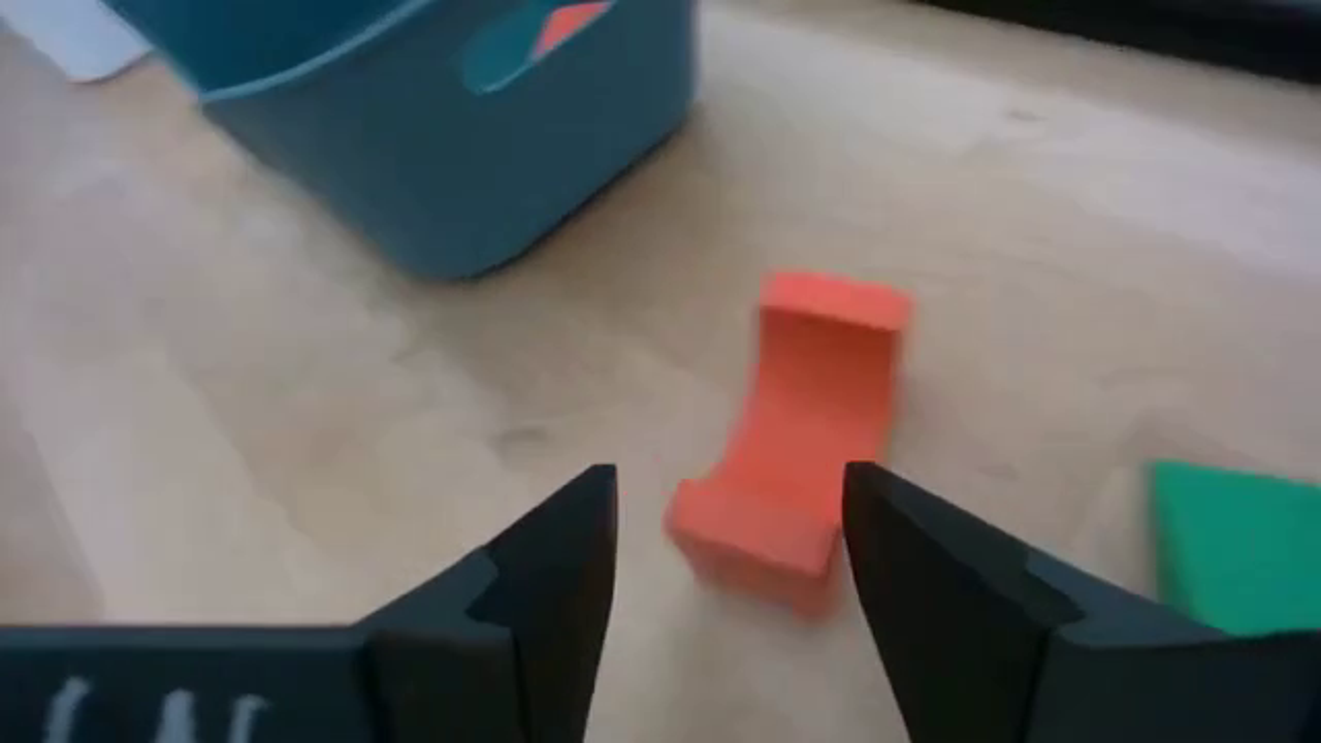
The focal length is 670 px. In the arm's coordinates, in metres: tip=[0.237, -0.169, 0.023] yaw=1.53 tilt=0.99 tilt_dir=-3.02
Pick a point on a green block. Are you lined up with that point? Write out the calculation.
Green block: at (1239, 541)
Spot straight below the gripper: (732, 504)
Offset right in the image: about 0.081 m
Offset up in the image: about -0.008 m
Image right, in the arm's axes = (cos(yaw), sin(yaw)) = (cos(1.53), sin(1.53)) = (0.041, 0.999)
Image up, in the arm's axes = (-sin(yaw), cos(yaw)) = (-0.999, 0.041)
Move = offset right * image right + offset up * image up = 0.081 * (0.041, 0.999) + (-0.008) * (-0.999, 0.041) = (0.011, 0.081) m
New position = tip + move = (0.237, -0.169) + (0.011, 0.081) = (0.248, -0.088) m
Distance to move = sqrt(0.011^2 + 0.081^2) = 0.082 m
Lined up (within 0.02 m)? 0.082 >= 0.02, so no
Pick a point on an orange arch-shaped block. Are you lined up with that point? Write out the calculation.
Orange arch-shaped block: at (795, 459)
Spot straight below the gripper: (732, 504)
Offset right in the image: about 0.011 m
Offset up in the image: about 0.015 m
Image right, in the arm's axes = (cos(yaw), sin(yaw)) = (cos(1.53), sin(1.53)) = (0.041, 0.999)
Image up, in the arm's axes = (-sin(yaw), cos(yaw)) = (-0.999, 0.041)
Move = offset right * image right + offset up * image up = 0.011 * (0.041, 0.999) + 0.015 * (-0.999, 0.041) = (-0.015, 0.012) m
New position = tip + move = (0.237, -0.169) + (-0.015, 0.012) = (0.222, -0.157) m
Distance to move = sqrt((-0.015)^2 + 0.012^2) = 0.019 m
Lined up (within 0.02 m)? 0.019 < 0.02, so yes
